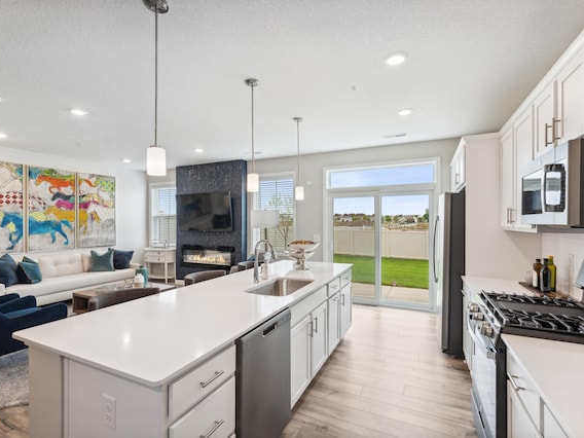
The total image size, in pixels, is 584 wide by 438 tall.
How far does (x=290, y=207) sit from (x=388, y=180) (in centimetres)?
189

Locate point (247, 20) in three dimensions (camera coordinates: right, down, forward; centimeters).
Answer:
(-29, -126, 189)

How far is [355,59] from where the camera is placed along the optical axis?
7.82ft

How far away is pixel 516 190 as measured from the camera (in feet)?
8.11

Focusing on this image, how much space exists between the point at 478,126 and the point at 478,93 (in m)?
1.31

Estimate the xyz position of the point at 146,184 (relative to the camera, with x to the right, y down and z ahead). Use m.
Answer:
(-3.76, -0.89, 7.57)

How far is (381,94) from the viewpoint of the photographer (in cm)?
306

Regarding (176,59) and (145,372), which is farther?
(176,59)

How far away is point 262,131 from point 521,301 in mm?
3431

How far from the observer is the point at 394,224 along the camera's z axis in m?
5.19

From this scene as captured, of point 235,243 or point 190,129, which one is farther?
point 235,243

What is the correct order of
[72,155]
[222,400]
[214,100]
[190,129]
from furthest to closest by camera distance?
[72,155] > [190,129] > [214,100] > [222,400]

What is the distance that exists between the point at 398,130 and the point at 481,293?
8.85 feet

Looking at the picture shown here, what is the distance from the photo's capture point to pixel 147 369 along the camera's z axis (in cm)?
107

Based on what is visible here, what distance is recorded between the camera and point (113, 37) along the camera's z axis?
6.68 ft

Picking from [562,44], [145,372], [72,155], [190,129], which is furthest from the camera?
[72,155]

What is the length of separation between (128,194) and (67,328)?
636 cm

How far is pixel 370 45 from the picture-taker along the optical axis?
2.20 m

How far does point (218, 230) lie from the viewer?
6321 millimetres

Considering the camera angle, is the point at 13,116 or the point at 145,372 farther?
the point at 13,116

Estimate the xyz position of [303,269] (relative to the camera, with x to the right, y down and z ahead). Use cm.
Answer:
(13, 57, 336)

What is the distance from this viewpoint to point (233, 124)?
13.0 feet

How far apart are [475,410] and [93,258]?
6316mm
